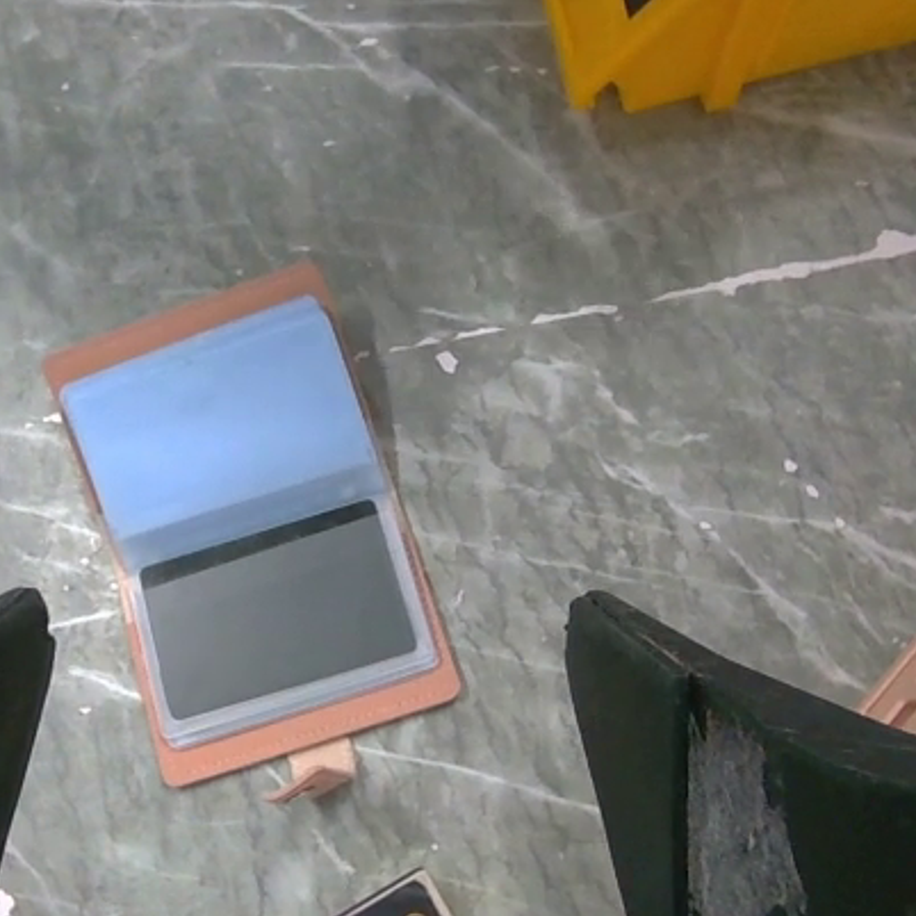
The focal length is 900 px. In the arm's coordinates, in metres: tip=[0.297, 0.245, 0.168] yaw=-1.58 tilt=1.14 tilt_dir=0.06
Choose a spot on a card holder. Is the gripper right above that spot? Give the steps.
Card holder: at (285, 632)
Going straight down, the gripper lands at: (398, 668)
Offset right in the picture: about -0.038 m
Offset up in the picture: about 0.013 m
Picture right, in the arm's axes = (cos(yaw), sin(yaw)) = (cos(-1.58), sin(-1.58)) = (-0.009, -1.000)
Picture up, in the arm's axes = (-sin(yaw), cos(yaw)) = (1.000, -0.009)
Move = offset right * picture right + offset up * picture up = -0.038 * (-0.009, -1.000) + 0.013 * (1.000, -0.009) = (0.013, 0.038) m
New position = tip + move = (0.297, 0.245) + (0.013, 0.038) = (0.310, 0.283) m
Distance to move = sqrt(0.013^2 + 0.038^2) = 0.040 m
Lined up (within 0.02 m)? 0.040 >= 0.02, so no
